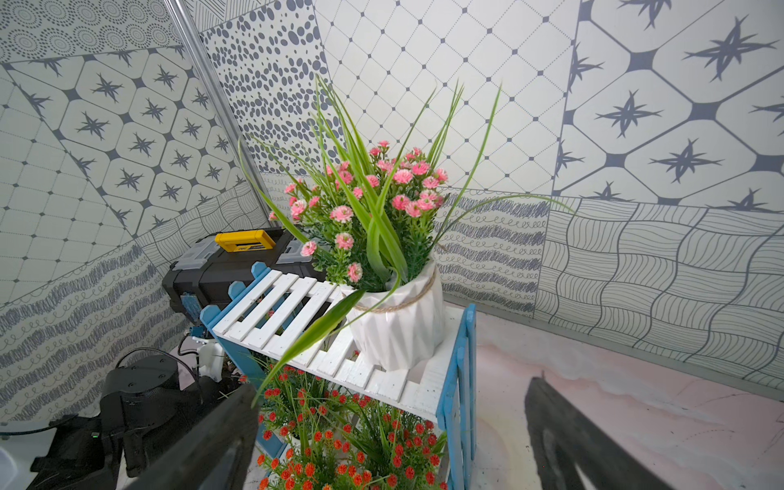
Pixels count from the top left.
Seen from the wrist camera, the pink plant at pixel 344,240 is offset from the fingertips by 2.5 cm left.
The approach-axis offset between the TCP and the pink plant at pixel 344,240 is 6.9 cm.
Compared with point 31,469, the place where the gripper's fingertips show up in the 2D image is higher.
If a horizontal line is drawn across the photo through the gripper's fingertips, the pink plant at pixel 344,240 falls above it.
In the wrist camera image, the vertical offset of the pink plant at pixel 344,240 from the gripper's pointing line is 2.2 cm up.
